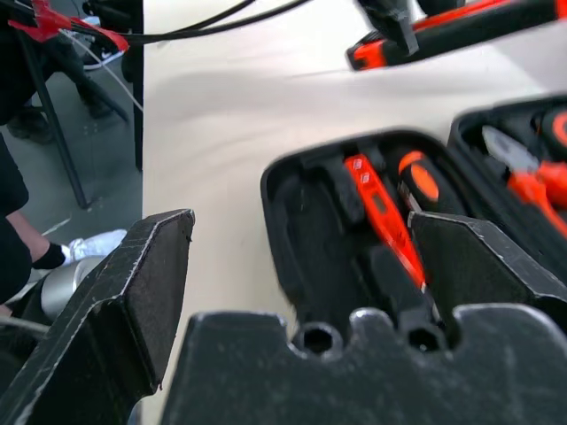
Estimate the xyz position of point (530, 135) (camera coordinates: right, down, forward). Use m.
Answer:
(0.190, -0.054, 0.268)

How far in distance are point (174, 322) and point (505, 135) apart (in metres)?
0.285

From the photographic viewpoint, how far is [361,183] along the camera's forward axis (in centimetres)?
24.7

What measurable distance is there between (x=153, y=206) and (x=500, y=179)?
0.252 m

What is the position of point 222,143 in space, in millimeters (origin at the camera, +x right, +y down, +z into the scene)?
(-52, -58, 320)

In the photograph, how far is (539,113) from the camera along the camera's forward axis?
28.3 centimetres

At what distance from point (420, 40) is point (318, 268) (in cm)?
16.0

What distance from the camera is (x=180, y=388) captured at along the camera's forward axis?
0.134 ft

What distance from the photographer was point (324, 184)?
10.36 inches

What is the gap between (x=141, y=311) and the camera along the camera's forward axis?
62mm

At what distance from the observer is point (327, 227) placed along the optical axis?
9.63 inches

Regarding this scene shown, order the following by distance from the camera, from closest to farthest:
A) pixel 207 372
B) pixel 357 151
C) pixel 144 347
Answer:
pixel 207 372 → pixel 144 347 → pixel 357 151

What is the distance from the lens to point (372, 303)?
20.7 centimetres

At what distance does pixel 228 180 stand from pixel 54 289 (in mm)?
244

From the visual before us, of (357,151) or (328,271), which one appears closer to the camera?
(328,271)

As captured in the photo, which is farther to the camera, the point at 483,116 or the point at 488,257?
the point at 483,116

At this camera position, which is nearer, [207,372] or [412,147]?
[207,372]

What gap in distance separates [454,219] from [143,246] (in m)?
0.067

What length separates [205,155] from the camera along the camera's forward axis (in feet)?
1.024

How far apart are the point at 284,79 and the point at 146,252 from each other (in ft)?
1.126

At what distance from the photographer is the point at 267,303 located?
222mm

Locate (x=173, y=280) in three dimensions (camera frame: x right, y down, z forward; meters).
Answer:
(-0.025, 0.017, 0.081)

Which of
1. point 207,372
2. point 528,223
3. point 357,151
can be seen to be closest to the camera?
point 207,372
